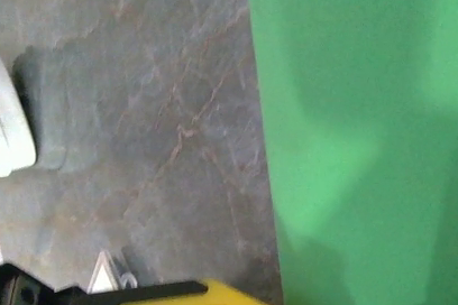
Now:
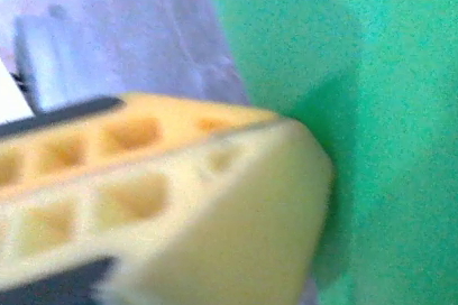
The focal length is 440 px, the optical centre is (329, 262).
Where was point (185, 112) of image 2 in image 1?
[247, 303]
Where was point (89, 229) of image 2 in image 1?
out of view
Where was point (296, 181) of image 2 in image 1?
out of view
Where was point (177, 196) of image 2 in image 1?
out of view
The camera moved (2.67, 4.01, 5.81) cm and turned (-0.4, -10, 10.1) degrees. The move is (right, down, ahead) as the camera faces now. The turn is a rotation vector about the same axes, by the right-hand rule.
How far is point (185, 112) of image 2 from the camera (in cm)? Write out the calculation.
Match in image 1: (247, 303)
Lens distortion: small
With the camera's turn undone = (247, 303) rotated by (0.4, 10, -10.1) degrees = (332, 306)
Disparity in y = 306 - 112 = 194 px
Pixels from centre = 306 - 262 = 44 px
Depth = (focal length · move down - pixels from centre · move ahead) / disparity = (440 · 4.01 - 44 · 5.81) / 194 = (1764.4 - 255.64) / 194 = 1508.76 / 194 = 7.8 cm
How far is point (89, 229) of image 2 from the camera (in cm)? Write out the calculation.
Match in image 1: out of view, so can't triangulate
Depth ≈ 5.9 cm
